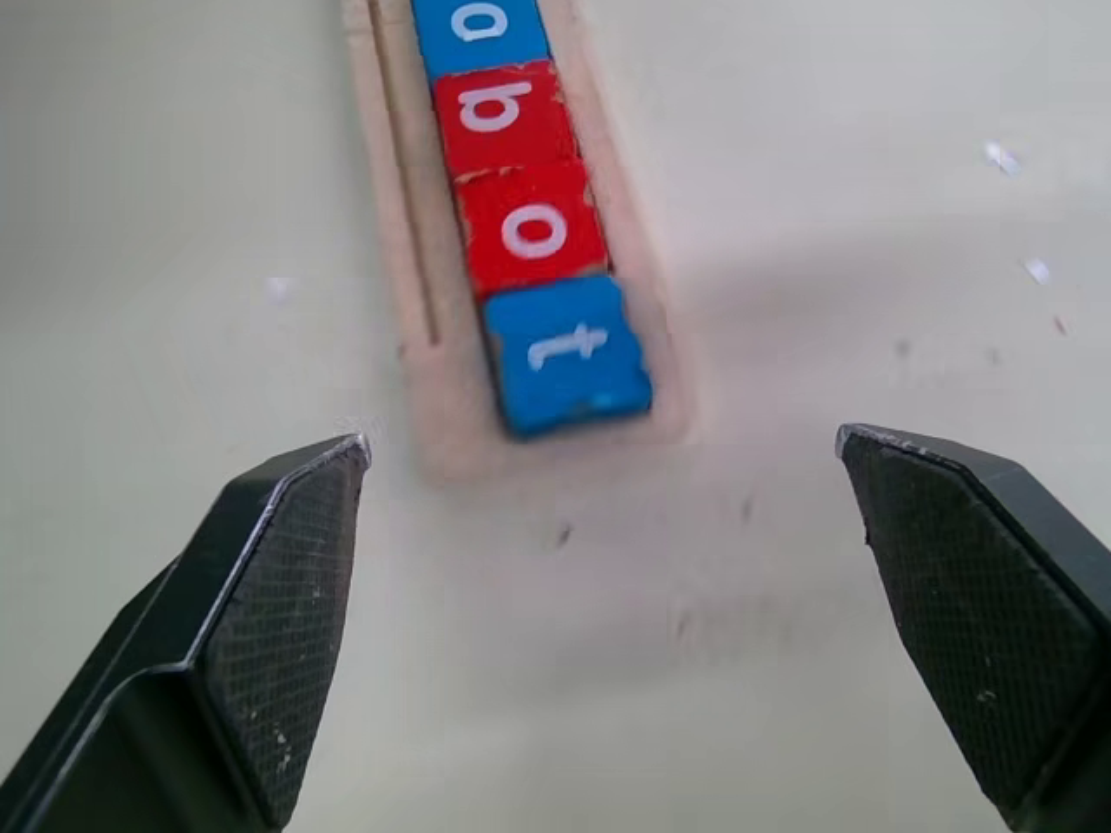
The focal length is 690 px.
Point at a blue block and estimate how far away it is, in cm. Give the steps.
Pixel: (565, 347)
Endpoints: (497, 369), (636, 338)
Size in pixels = √((636 − 497)² + (369 − 338)²) = 142 px
Physical size ≈ 3.1 cm
Distance from the camera = focal length × physical size ÷ size in pixels = 690 × 3.1 ÷ 142 = 15.1 cm
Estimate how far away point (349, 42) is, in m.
0.183
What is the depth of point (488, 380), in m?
0.152
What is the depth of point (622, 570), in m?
0.140
